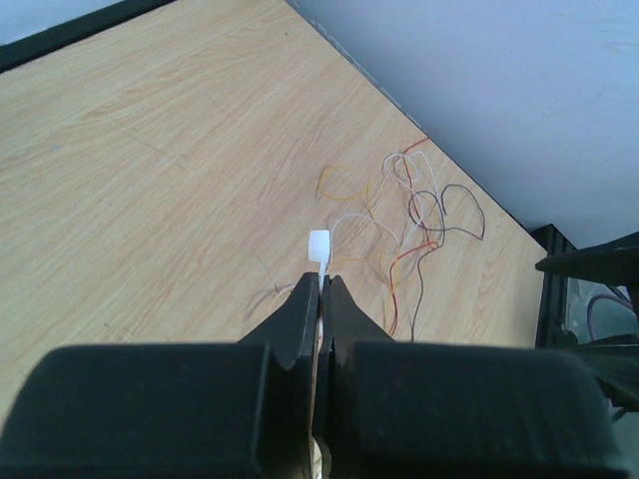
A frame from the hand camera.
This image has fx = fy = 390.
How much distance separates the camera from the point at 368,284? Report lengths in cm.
I'd estimate 47.3 cm.
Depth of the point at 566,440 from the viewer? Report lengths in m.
It's roughly 0.030 m from the lens.
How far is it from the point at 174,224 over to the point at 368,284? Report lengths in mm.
Somewhere around 232 mm.
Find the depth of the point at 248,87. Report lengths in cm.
50.2 cm or so.
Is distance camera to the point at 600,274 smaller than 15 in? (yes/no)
Yes
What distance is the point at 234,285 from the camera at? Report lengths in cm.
Roughly 38.6 cm from the viewpoint.
